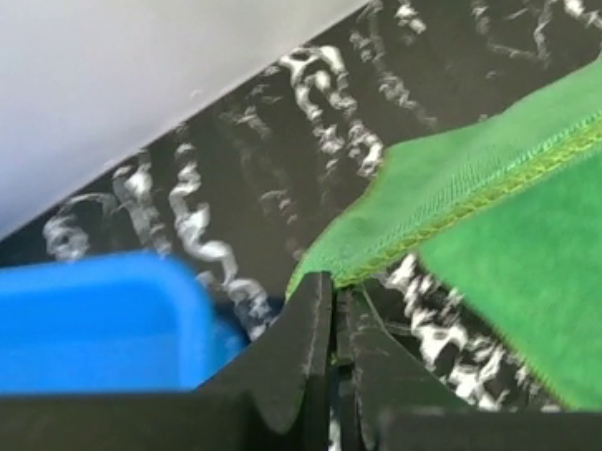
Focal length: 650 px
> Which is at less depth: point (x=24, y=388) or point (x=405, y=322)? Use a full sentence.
Comparing how far point (x=24, y=388) and point (x=405, y=322) are from the camera, the nearer is point (x=405, y=322).
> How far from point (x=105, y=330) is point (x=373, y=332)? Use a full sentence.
The Euclidean distance from point (x=373, y=332) to point (x=105, y=330) measures 38.5 cm.
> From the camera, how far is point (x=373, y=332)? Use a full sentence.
Relative to the camera, point (x=373, y=332) sits at a depth of 10.6 cm.
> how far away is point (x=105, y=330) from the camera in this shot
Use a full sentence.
Point (x=105, y=330) sits 45.8 cm from the camera.
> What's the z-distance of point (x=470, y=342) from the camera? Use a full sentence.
Point (x=470, y=342) appears at a camera distance of 40.7 cm.
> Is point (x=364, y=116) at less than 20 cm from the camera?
No.
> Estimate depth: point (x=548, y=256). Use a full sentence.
The z-distance from the camera to point (x=548, y=256) is 39.6 cm.
